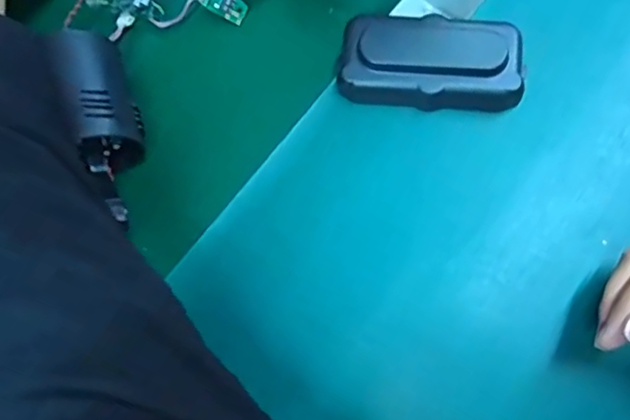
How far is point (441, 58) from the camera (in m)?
0.324
